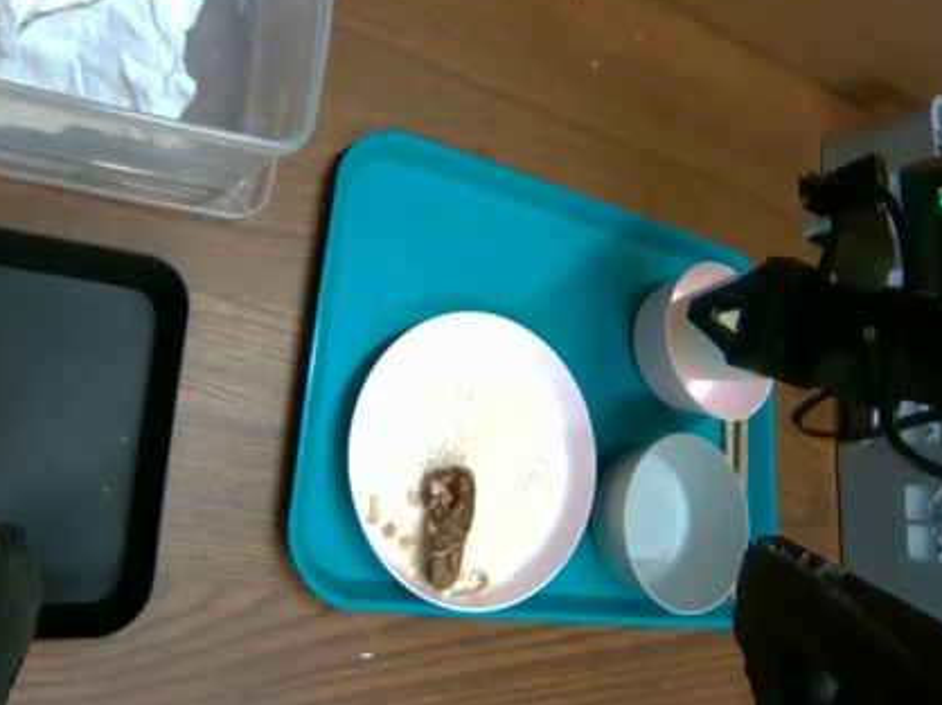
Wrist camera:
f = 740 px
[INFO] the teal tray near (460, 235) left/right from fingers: Right 4.9 cm.
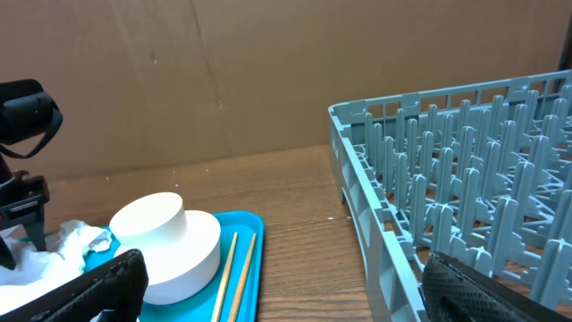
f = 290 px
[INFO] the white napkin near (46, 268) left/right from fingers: Left 30.4 cm.
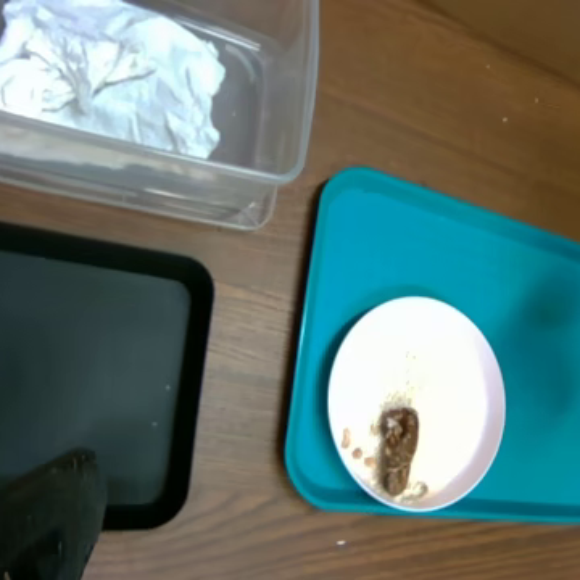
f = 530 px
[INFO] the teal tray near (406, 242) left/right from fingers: Right 4.9 cm.
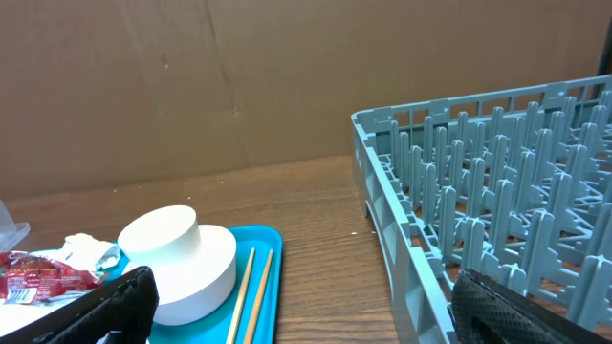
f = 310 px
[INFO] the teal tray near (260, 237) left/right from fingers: Left 5.8 cm.
